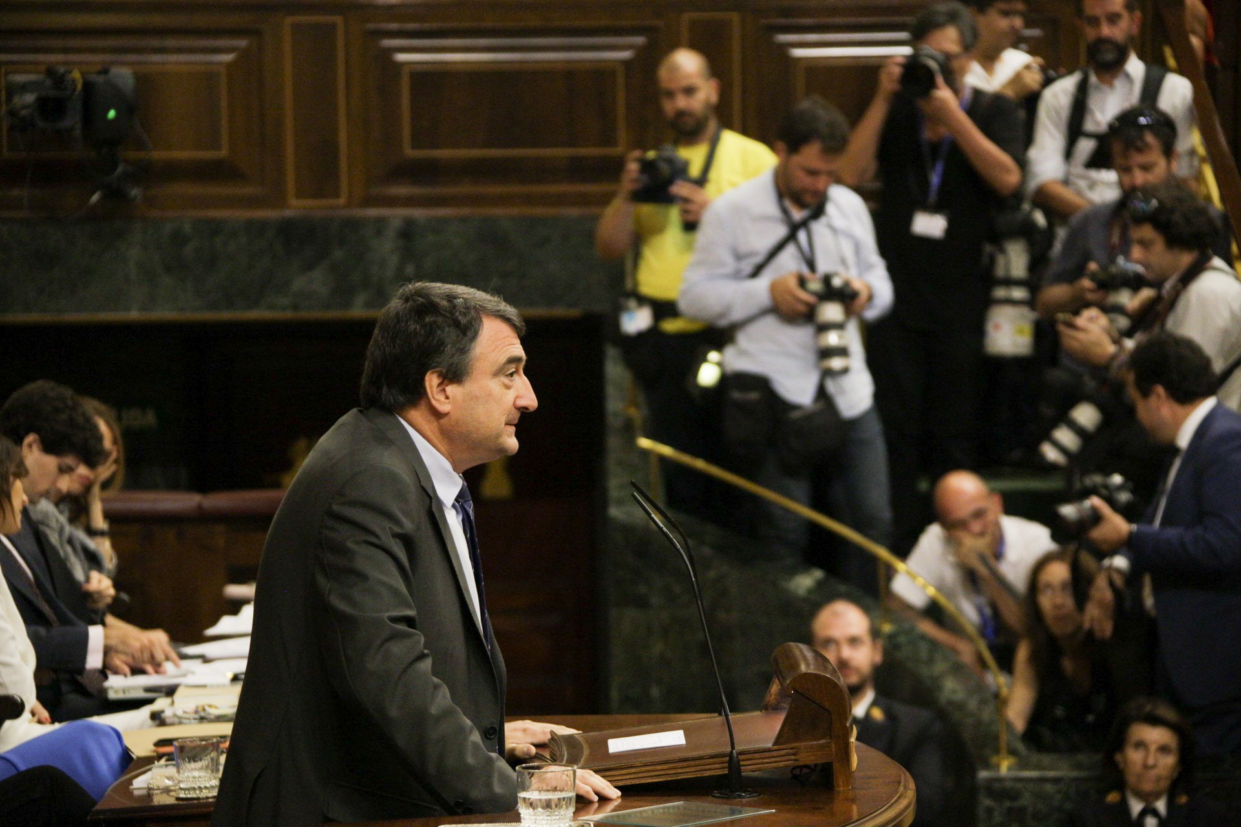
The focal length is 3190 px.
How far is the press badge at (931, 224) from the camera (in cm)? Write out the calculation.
Endpoints: (911, 221), (947, 228)
Actual size ≈ 12.2 cm
Apparent size = √((947 - 911)² + (228 - 221)²) = 37 px
Distance = focal length · actual size / apparent size = 3190 · 12.2 / 37 = 1051.8 cm
